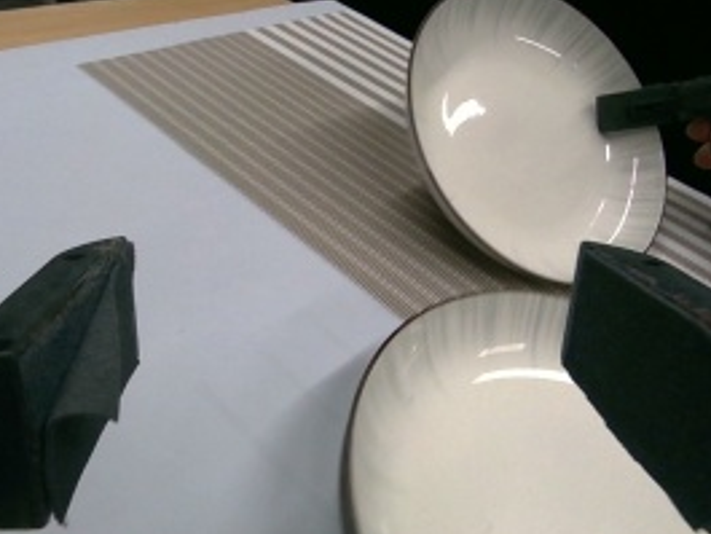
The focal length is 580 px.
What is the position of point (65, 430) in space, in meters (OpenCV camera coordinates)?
(-0.036, 0.021, 0.070)

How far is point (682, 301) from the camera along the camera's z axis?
0.082 m

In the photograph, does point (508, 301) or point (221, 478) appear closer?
point (221, 478)

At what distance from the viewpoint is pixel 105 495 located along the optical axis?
178 millimetres

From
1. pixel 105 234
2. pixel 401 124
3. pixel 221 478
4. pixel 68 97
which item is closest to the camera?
pixel 221 478

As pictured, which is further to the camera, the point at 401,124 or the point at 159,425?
the point at 401,124

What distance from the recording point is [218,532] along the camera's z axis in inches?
7.12

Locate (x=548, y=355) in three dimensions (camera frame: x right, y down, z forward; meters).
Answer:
(0.080, 0.037, 0.256)

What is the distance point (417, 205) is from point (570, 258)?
0.089m

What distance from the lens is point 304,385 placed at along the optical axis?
0.758 ft

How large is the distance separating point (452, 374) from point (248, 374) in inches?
3.11

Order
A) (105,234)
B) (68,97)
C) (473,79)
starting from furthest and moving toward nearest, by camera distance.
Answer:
(473,79), (68,97), (105,234)

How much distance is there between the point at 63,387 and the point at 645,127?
384 millimetres

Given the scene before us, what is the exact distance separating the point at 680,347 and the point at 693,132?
364 mm

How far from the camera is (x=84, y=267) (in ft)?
0.264

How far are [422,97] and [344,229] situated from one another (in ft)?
0.290

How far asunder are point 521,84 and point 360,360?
0.222m

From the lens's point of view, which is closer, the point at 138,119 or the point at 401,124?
the point at 138,119

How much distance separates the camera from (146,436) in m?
0.196

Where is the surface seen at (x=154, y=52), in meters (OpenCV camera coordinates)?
(-0.141, -0.151, 0.390)

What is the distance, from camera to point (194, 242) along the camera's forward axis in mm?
270

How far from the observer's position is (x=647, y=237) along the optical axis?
1.175 ft

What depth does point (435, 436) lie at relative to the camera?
0.218m
